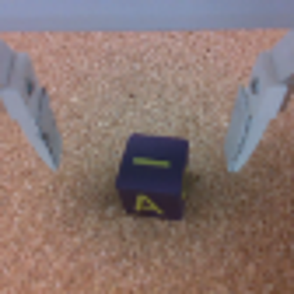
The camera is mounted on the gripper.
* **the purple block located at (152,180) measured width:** 3 cm
